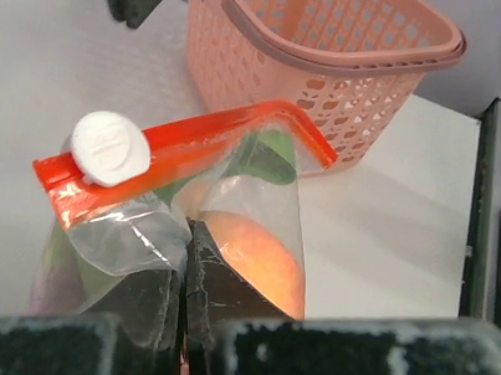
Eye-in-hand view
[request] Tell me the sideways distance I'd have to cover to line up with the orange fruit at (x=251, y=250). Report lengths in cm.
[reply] right: 2.2 cm
